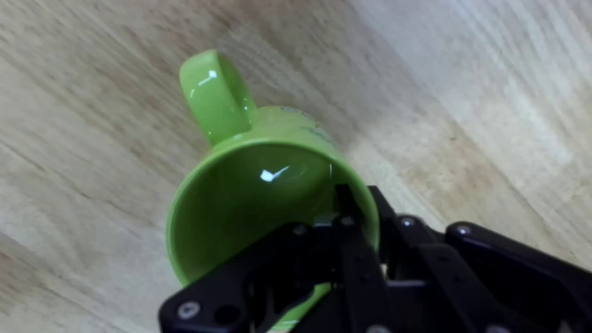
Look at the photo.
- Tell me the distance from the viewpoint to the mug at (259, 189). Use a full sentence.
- The depth of the mug at (259, 189) is 21.8 cm.
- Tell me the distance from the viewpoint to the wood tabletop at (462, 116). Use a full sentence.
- The depth of the wood tabletop at (462, 116) is 23.4 cm.
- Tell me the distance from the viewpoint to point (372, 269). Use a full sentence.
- The depth of point (372, 269) is 9.2 cm.
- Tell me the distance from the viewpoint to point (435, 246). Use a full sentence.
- The depth of point (435, 246) is 10.4 cm.
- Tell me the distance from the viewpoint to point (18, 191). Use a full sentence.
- The depth of point (18, 191) is 21.4 cm.
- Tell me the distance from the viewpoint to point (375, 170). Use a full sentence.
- The depth of point (375, 170) is 23.7 cm.
